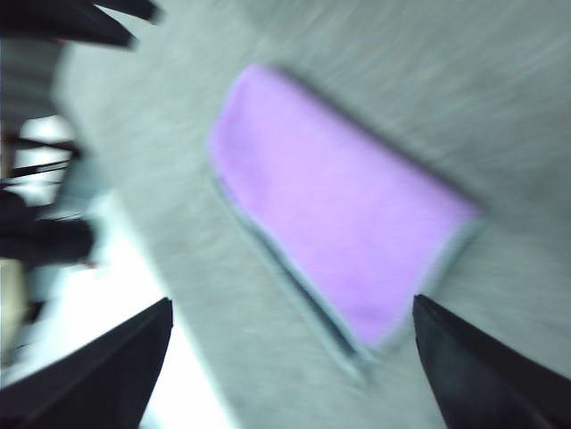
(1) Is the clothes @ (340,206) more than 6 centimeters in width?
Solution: yes
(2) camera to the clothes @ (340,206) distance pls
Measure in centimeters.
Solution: 27.5 centimeters
